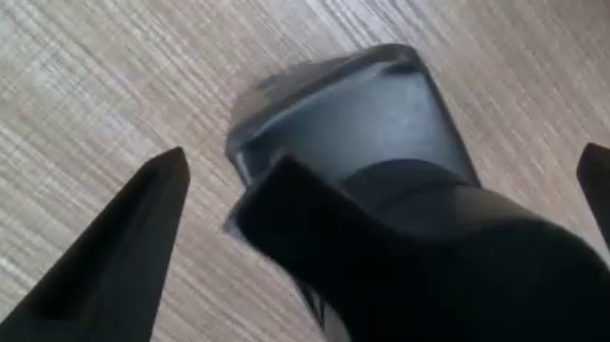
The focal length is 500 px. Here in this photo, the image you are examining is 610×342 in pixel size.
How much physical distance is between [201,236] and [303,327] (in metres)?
0.054

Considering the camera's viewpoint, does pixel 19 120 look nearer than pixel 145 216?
No

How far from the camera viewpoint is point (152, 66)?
167 millimetres

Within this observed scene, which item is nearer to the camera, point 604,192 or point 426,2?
point 604,192

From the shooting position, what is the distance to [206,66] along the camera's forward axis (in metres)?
0.168

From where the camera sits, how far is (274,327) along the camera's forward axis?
7.52 inches

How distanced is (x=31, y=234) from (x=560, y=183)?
0.196m

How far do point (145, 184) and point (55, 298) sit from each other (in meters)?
0.031

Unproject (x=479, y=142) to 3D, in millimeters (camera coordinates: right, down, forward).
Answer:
(67, -11, 184)

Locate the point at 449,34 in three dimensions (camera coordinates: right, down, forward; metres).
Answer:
(0.052, -0.049, 0.175)

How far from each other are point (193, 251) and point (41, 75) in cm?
7.5

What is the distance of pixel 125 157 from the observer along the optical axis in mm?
171

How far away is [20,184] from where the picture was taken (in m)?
0.169

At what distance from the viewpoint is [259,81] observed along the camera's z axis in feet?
0.562

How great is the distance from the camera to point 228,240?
18.2 centimetres

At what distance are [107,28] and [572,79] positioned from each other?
0.545 ft

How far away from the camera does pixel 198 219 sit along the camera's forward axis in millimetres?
179

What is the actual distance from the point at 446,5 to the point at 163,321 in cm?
15.3

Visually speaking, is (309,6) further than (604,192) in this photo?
Yes

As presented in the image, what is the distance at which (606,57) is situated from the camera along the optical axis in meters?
0.182

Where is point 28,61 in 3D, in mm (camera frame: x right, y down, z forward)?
(-86, -34, 162)
